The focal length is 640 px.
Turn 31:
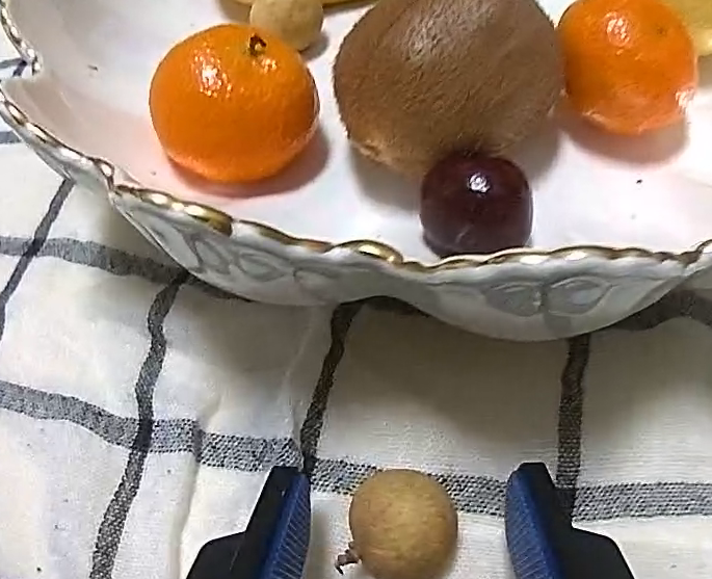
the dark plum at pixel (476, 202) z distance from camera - 5.8 in
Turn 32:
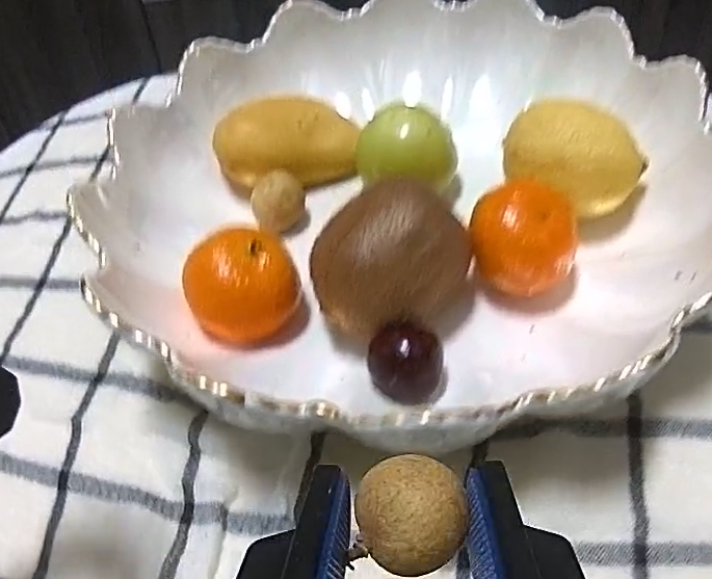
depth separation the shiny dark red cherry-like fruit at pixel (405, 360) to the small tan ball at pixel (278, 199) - 2.7 in
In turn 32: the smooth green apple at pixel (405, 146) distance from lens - 11.2 in
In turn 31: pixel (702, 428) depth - 5.4 in
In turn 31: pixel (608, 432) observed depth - 5.5 in
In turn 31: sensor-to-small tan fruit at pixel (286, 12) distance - 8.1 in
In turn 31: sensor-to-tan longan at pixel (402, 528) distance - 4.6 in
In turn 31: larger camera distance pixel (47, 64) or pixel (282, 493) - Pixel (47, 64)
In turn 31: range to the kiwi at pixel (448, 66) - 5.8 in
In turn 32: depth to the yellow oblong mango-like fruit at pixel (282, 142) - 12.1 in
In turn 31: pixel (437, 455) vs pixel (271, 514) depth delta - 1.4 in
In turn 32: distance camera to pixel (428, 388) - 9.0 in
